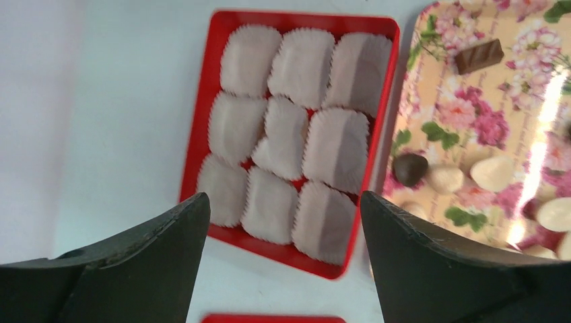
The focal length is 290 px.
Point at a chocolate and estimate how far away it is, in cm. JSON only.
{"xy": [481, 56], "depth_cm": 26.8}
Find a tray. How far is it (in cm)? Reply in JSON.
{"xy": [502, 114], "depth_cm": 27.3}
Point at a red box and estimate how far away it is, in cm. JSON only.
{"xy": [227, 20], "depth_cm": 33.1}
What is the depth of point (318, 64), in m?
0.317
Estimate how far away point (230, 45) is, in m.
0.354
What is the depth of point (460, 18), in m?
0.286
